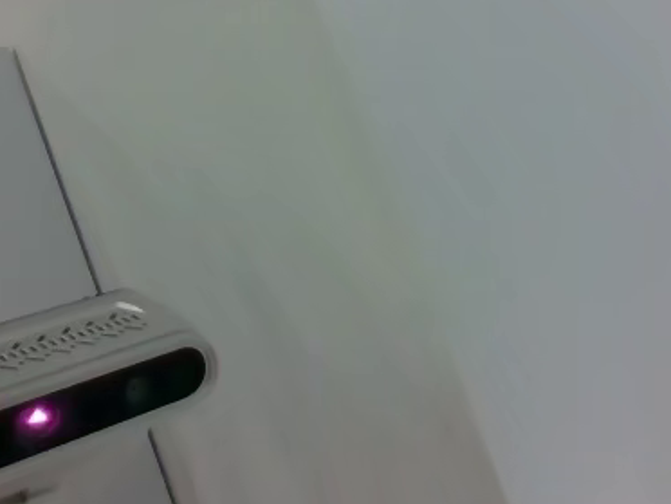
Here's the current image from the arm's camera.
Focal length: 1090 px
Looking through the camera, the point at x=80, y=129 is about 59.7in away.
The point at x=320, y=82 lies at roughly 38.6in from the camera.
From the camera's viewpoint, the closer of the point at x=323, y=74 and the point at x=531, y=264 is the point at x=531, y=264.
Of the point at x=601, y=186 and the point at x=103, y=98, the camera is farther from the point at x=103, y=98.
